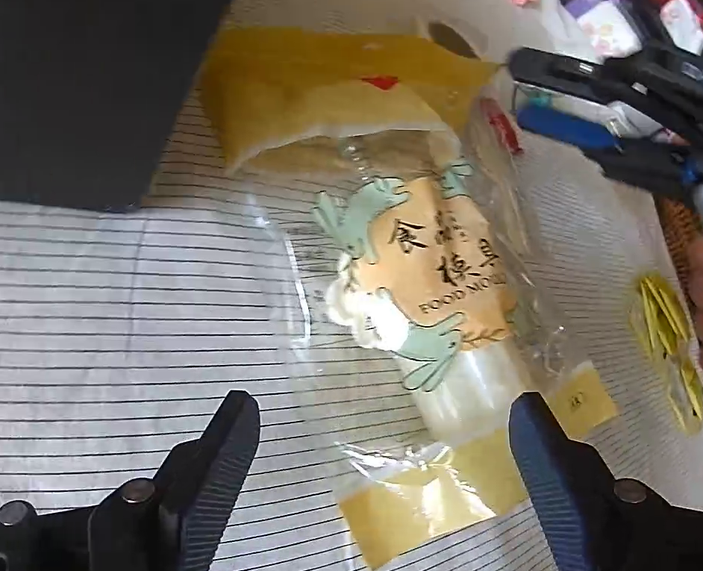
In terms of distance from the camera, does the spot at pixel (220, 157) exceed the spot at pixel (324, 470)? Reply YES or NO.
YES
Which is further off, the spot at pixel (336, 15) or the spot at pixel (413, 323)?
the spot at pixel (336, 15)
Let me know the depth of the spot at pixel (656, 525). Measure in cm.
6.0cm
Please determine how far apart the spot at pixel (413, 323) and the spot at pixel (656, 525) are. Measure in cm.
10.8cm
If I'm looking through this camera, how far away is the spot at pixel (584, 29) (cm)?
50.8cm
